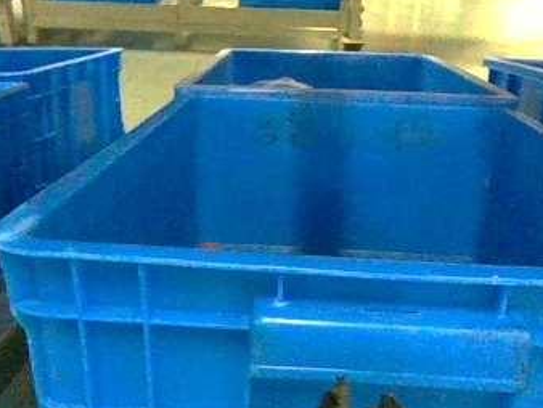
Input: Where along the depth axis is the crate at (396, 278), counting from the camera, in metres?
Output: ~0.229 m.
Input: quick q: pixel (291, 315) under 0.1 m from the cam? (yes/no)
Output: No.
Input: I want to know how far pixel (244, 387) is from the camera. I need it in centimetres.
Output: ~25.6 cm.
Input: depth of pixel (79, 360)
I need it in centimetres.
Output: ~26.0 cm.
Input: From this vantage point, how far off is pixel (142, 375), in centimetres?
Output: ~25.9 cm.
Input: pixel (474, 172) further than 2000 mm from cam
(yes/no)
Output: No.
